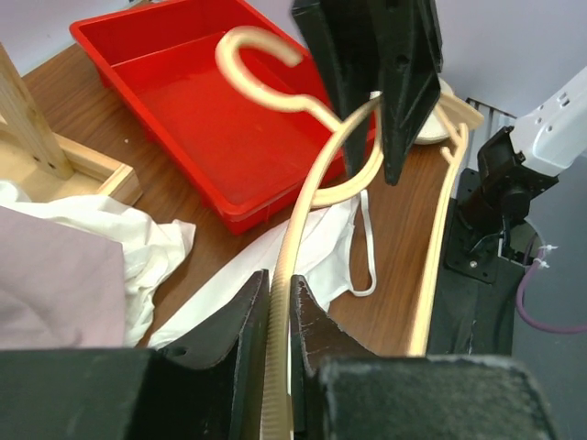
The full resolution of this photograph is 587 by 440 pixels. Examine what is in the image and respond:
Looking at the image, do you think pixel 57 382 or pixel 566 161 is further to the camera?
pixel 566 161

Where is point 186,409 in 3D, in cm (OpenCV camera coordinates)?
(-1.4, 2.3, 4.4)

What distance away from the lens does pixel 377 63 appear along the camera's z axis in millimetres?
242

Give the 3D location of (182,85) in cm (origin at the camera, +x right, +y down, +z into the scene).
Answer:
(-20.0, -23.4, 60.6)

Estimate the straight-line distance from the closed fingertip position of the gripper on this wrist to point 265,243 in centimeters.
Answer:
31.3

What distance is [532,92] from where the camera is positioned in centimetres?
64.6

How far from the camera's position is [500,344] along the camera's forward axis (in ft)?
1.420

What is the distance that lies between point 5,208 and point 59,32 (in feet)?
1.618

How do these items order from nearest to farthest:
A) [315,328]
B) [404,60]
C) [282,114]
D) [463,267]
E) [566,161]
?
[315,328] < [404,60] < [566,161] < [463,267] < [282,114]

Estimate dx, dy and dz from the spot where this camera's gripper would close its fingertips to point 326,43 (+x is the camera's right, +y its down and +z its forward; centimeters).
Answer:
(2.5, -13.5, 7.1)

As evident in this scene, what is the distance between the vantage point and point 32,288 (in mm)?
304

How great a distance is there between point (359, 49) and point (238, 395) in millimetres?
231

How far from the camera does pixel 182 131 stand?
0.548 metres

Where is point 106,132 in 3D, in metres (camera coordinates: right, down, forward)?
(-0.289, -0.136, 0.531)

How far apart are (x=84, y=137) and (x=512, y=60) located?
0.715m

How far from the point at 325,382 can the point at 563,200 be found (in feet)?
2.315

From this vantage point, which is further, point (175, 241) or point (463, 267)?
point (463, 267)

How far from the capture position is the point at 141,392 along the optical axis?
0.105ft

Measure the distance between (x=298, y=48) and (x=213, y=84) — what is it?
0.523ft

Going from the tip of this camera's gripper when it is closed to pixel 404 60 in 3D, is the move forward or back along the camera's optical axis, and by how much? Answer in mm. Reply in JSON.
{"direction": "forward", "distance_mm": 62}

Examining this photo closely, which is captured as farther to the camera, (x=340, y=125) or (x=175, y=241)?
(x=175, y=241)

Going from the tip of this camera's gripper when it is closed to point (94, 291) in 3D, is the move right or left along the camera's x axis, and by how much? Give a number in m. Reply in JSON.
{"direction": "left", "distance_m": 0.190}

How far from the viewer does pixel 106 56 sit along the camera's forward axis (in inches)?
23.24

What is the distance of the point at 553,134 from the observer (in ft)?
1.192

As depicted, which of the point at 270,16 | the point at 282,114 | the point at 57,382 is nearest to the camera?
the point at 57,382

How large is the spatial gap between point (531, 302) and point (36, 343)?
55.3 cm

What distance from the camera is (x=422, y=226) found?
52.1cm
